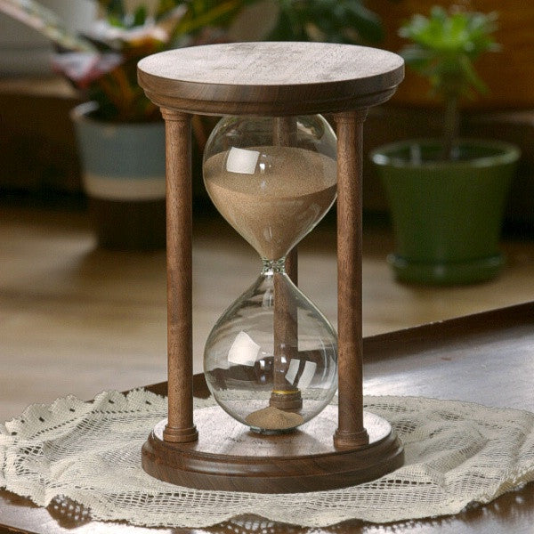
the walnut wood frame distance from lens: 1039 millimetres.
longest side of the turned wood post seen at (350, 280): 188 millimetres.
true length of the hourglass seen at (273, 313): 256 millimetres.
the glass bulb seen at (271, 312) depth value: 1127 millimetres.
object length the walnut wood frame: 253 millimetres.
